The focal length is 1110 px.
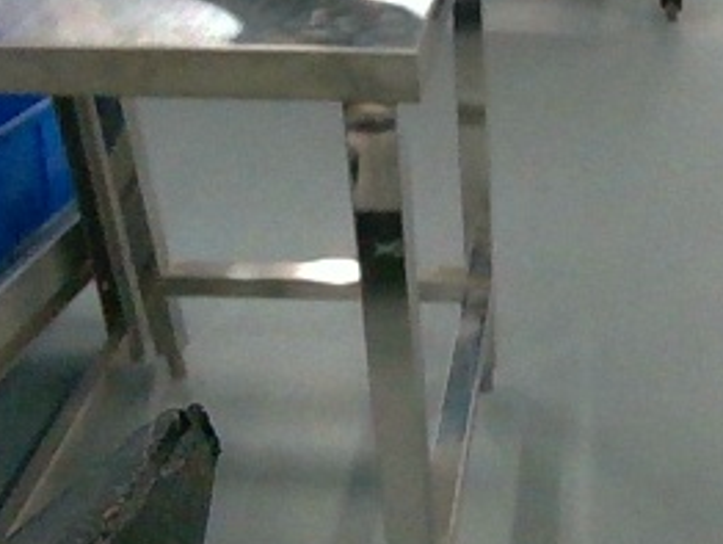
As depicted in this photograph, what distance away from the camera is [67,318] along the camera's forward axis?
189.1 cm

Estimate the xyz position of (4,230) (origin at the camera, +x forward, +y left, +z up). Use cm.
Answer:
(158.1, 46.8, 5.8)

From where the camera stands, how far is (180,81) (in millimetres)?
775

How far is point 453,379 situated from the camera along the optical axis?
138.0 centimetres

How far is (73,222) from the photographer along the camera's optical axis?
5.382 ft

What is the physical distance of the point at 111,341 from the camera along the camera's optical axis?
171.0 centimetres

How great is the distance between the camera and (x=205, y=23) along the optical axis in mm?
802

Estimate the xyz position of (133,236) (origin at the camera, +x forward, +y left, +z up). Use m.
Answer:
(1.597, 0.305, 0.052)

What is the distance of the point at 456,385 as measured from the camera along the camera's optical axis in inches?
53.85

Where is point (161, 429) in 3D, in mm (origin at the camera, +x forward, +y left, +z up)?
(98, 16, -13)

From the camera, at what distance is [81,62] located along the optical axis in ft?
2.57

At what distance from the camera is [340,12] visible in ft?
2.65
